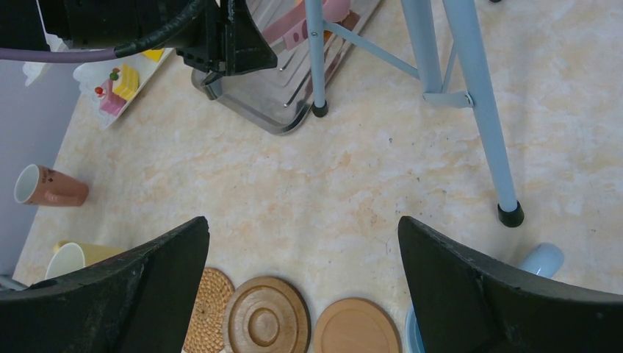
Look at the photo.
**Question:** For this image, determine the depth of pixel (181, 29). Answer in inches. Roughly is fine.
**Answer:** approximately 11 in

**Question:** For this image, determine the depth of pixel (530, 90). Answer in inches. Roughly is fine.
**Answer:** approximately 12 in

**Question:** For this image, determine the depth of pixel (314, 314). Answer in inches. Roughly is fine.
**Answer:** approximately 14 in

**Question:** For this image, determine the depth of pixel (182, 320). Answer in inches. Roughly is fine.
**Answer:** approximately 5 in

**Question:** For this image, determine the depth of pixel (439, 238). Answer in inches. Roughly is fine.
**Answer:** approximately 4 in

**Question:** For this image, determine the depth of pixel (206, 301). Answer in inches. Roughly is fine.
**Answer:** approximately 16 in

